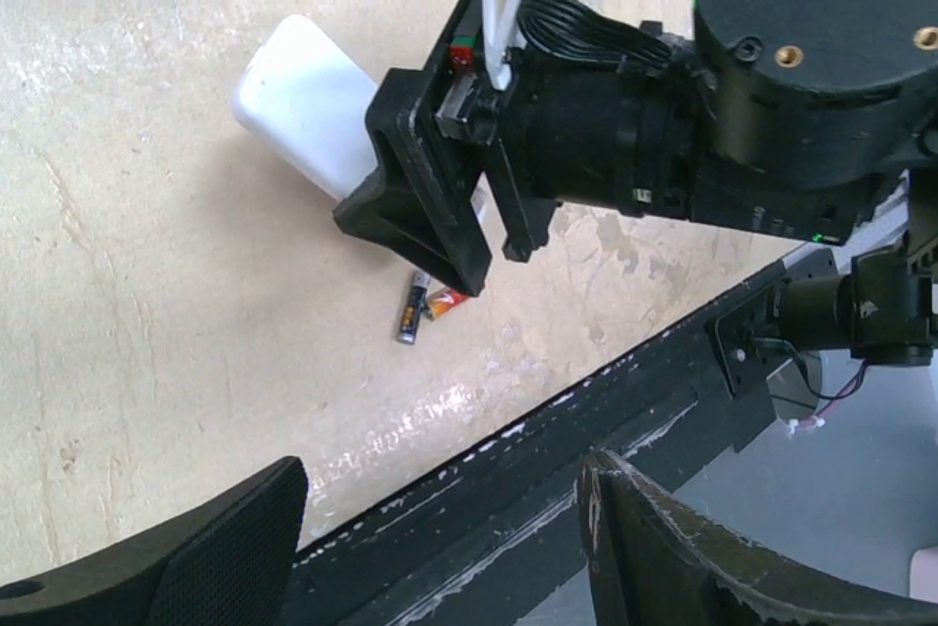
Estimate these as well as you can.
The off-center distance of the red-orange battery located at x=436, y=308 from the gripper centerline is 0.7 in to the left.
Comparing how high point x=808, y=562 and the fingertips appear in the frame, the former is lower.
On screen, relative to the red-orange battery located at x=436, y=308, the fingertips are lower.
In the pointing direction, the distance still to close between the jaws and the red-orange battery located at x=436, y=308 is 7.2 in.
